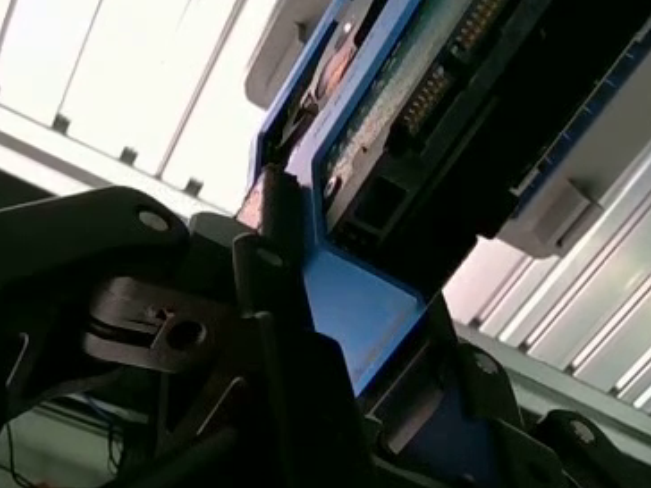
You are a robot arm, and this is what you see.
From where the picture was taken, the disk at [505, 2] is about 11.5 cm away.
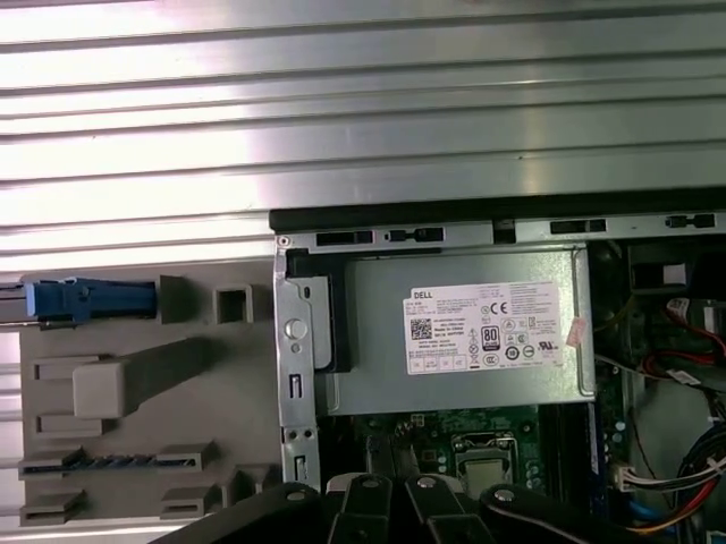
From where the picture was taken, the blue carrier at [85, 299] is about 25.5 cm away.
